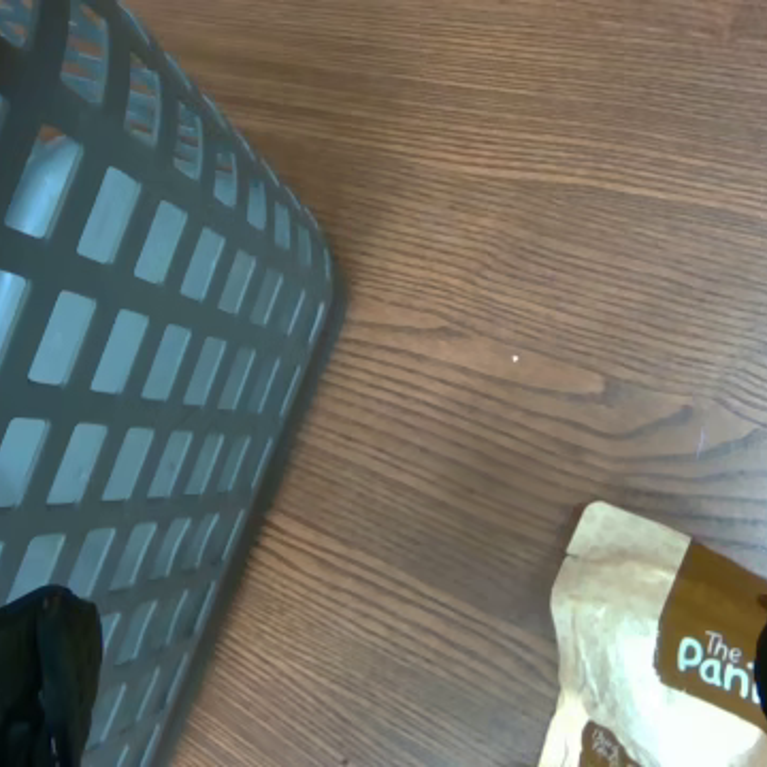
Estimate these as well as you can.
- wrist-cam gripper alignment to the grey basket near (43,297): left by 96 mm / up by 15 mm
- the grey basket near (43,297) range from camera: 177 mm
